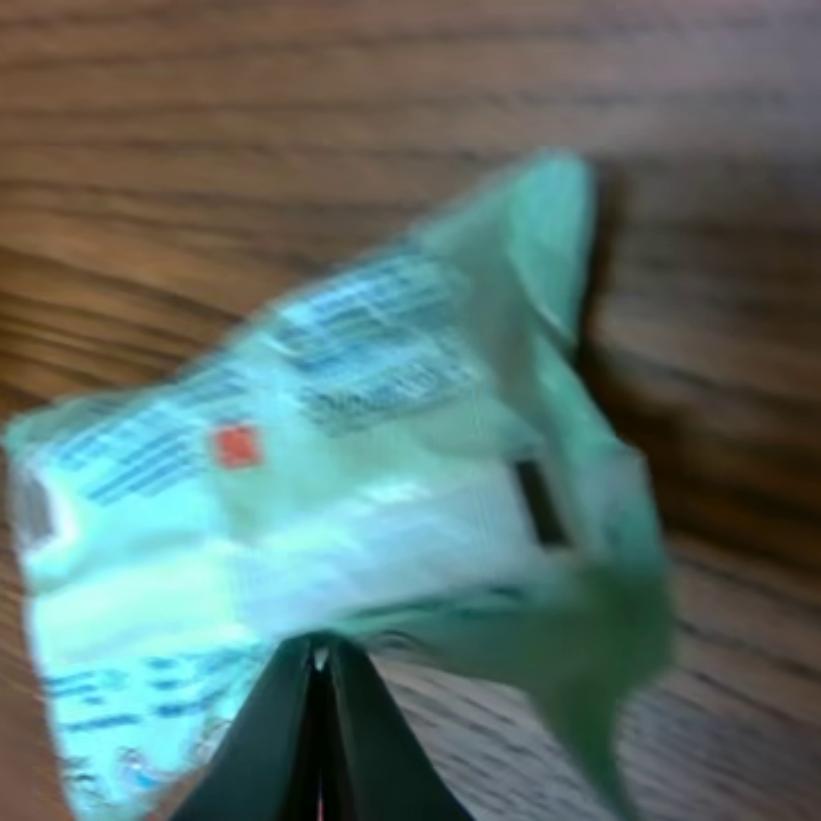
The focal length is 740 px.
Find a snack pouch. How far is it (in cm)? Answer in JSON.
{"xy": [372, 482], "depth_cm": 8.9}
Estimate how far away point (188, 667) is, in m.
0.103
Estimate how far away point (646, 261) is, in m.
0.102
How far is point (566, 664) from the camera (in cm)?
8.9
